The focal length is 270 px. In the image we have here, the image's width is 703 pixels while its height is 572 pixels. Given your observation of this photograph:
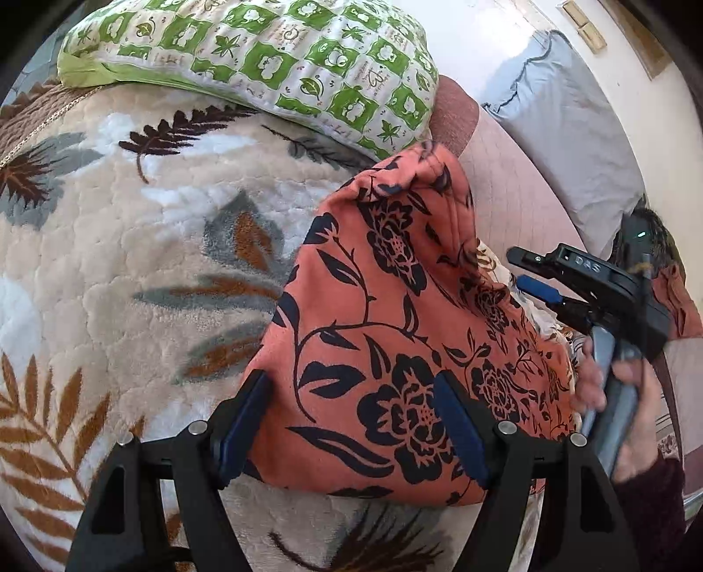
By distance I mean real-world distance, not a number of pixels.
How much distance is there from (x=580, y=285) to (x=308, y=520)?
0.271 meters

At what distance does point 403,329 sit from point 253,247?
11.3cm

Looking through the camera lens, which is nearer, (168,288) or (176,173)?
(168,288)

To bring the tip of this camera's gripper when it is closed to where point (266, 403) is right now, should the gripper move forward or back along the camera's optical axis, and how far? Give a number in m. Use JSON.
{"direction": "back", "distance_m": 0.028}

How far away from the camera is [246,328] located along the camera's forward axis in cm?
14.5

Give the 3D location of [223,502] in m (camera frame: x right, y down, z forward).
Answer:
(-0.060, 0.095, 0.092)

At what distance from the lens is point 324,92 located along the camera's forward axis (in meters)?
0.200

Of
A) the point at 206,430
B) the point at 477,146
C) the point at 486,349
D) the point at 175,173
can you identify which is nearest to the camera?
the point at 206,430

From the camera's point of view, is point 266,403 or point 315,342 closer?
point 266,403

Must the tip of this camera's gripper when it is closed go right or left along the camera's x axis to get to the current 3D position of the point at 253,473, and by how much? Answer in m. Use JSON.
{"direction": "left", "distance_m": 0.043}

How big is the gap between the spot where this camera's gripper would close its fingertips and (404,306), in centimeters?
6.8

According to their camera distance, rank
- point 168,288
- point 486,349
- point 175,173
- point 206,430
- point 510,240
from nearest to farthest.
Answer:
point 206,430, point 168,288, point 175,173, point 486,349, point 510,240

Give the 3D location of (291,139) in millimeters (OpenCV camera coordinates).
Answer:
(-61, -170, 239)

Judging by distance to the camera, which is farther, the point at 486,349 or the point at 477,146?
the point at 477,146

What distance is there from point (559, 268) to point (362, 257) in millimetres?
176

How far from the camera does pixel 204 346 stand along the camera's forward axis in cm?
12.5

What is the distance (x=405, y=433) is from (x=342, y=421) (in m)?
0.037

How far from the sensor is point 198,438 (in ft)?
0.213

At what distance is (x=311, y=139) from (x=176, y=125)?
146 millimetres

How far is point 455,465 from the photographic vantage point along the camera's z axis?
12.8cm

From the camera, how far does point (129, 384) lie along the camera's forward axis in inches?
3.62

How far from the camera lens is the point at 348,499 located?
0.127 m

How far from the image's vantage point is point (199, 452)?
0.060 metres

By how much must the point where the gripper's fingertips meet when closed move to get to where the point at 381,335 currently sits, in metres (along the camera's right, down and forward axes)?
(0.018, -0.017, 0.020)

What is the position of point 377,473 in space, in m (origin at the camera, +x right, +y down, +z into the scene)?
(0.013, 0.081, 0.109)

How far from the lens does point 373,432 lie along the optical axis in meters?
0.119

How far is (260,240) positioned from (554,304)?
1.004 feet
